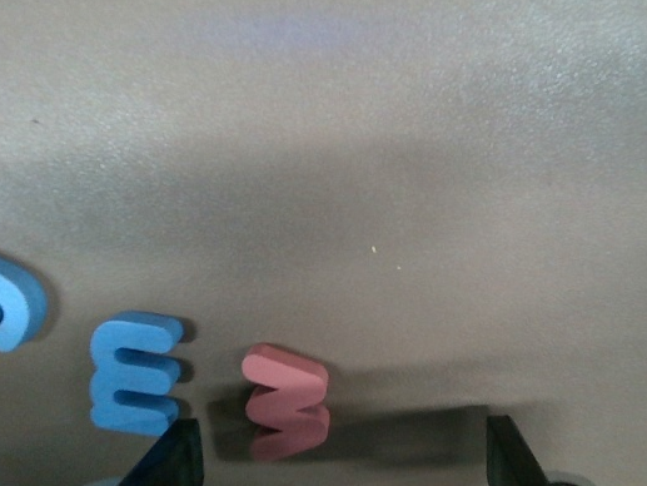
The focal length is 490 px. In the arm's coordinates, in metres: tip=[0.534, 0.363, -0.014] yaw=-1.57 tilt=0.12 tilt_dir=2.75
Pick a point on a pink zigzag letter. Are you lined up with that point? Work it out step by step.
Pink zigzag letter: pixel (285, 398)
Spot straight below the gripper: (345, 424)
Gap right in the image ≈ -0.016 m
Gap up in the image ≈ 0.019 m
Image right, in the arm's axes = (cos(yaw), sin(yaw)) = (cos(-1.57), sin(-1.57)) = (0.001, -1.000)
Image up, in the arm's axes = (-sin(yaw), cos(yaw)) = (1.000, 0.001)
Move = gap right × image right + gap up × image up = -0.016 × (0.001, -1.000) + 0.019 × (1.000, 0.001) = (0.019, 0.016) m
Target = tip + move = (0.534, 0.363) + (0.019, 0.016) = (0.553, 0.379) m
Length of the move = √(0.019² + 0.016²) = 0.025 m
Lined up (within 0.02 m)? 0.025 ≥ 0.02, so no
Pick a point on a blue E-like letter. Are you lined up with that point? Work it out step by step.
Blue E-like letter: pixel (134, 371)
Spot straight below the gripper: (345, 424)
Gap right in the image ≈ -0.060 m
Gap up in the image ≈ 0.028 m
Image right, in the arm's axes = (cos(yaw), sin(yaw)) = (cos(-1.57), sin(-1.57)) = (0.001, -1.000)
Image up, in the arm's axes = (-sin(yaw), cos(yaw)) = (1.000, 0.001)
Move = gap right × image right + gap up × image up = -0.060 × (0.001, -1.000) + 0.028 × (1.000, 0.001) = (0.028, 0.060) m
Target = tip + move = (0.534, 0.363) + (0.028, 0.060) = (0.562, 0.423) m
Length of the move = √(0.028² + 0.060²) = 0.066 m
Lined up (within 0.02 m)? 0.066 ≥ 0.02, so no
